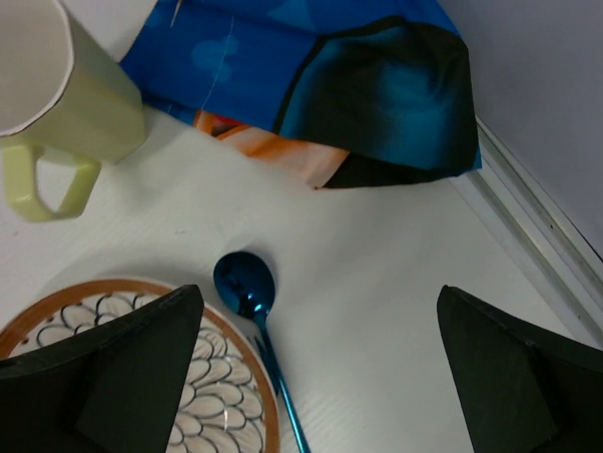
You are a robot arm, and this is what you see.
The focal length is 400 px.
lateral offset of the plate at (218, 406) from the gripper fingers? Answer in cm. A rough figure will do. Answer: 7 centimeters left
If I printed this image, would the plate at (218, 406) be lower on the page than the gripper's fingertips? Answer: Yes
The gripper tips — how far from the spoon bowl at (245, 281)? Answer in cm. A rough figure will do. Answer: Approx. 13 centimeters
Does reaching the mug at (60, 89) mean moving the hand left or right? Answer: Left
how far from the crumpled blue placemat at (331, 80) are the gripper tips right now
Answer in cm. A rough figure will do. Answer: Approx. 17 centimeters
